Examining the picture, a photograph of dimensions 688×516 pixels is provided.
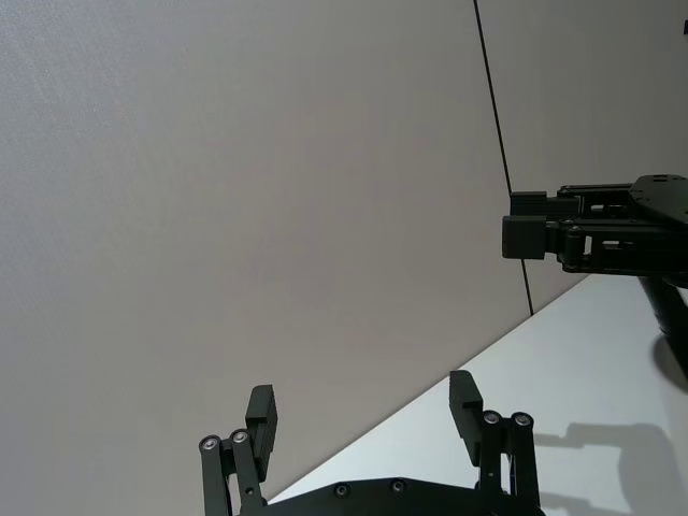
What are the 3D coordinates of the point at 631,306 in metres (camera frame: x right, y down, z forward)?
(0.326, 0.063, 0.478)

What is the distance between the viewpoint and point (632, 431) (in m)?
0.33

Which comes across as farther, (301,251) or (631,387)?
(631,387)

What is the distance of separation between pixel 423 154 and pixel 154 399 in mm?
297

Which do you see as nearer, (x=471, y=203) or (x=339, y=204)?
(x=339, y=204)

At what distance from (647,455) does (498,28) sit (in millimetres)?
395

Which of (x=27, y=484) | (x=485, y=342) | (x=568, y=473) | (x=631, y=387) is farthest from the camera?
(x=485, y=342)

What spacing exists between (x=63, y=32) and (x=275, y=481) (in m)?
0.35

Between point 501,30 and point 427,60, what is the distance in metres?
0.10

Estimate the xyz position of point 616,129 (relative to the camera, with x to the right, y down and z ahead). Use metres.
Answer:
(0.351, -0.158, 0.543)

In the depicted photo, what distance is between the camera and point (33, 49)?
0.24 meters

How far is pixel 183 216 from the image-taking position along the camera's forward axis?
0.29 metres

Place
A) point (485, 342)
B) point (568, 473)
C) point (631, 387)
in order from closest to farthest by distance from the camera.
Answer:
1. point (568, 473)
2. point (631, 387)
3. point (485, 342)

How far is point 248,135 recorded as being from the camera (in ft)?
1.00

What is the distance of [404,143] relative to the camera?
1.239 ft

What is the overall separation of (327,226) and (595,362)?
0.29 metres

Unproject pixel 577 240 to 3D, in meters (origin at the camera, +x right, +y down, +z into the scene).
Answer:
(0.095, -0.005, 0.173)

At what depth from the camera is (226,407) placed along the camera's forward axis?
1.044 ft

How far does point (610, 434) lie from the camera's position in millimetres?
333

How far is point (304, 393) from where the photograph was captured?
35.2 cm

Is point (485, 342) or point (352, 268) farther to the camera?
point (485, 342)

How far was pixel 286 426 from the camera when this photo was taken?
1.134 ft

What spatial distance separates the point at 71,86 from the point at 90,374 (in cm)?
17.8
